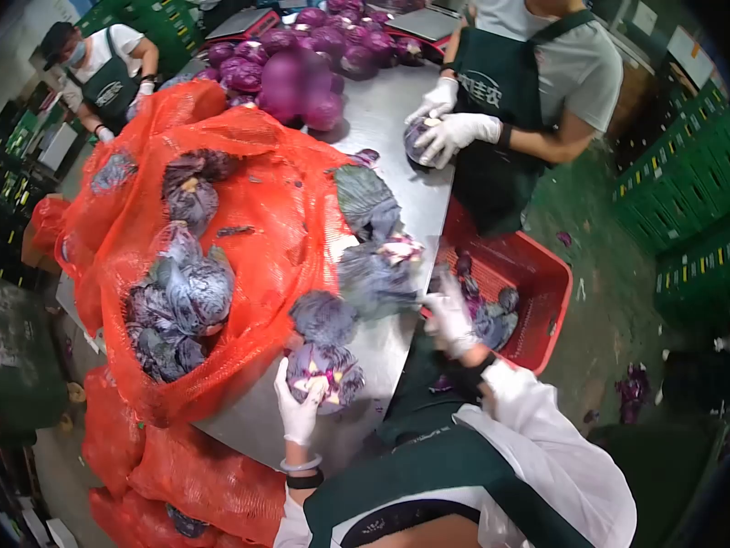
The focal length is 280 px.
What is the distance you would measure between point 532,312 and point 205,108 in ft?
4.26

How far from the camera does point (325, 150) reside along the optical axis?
2.078ft

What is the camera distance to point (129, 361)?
0.40 m

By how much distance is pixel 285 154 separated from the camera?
67.4 centimetres

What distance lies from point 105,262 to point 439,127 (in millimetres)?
815

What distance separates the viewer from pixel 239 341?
0.51m

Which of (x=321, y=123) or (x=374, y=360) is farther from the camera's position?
(x=321, y=123)

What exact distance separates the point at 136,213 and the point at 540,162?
0.97 m

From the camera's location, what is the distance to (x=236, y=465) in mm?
635

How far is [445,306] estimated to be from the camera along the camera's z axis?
455mm

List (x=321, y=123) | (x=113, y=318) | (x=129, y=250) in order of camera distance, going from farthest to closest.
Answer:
(x=321, y=123) > (x=129, y=250) > (x=113, y=318)

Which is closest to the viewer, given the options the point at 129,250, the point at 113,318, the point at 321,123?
the point at 113,318

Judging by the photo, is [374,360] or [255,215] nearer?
[374,360]

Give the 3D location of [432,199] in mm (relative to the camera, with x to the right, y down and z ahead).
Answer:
(162, -178, 640)

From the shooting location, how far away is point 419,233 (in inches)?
23.72

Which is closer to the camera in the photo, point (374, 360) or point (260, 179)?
point (374, 360)

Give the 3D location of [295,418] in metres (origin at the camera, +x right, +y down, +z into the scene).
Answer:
(-0.109, 0.233, 0.398)

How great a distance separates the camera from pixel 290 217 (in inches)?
24.55

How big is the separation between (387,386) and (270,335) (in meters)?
0.25

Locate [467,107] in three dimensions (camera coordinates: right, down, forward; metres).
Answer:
(0.277, -0.435, 0.612)

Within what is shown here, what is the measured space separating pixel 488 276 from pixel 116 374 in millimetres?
1291

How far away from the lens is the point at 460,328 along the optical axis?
0.44m

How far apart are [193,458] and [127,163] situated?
2.809 feet
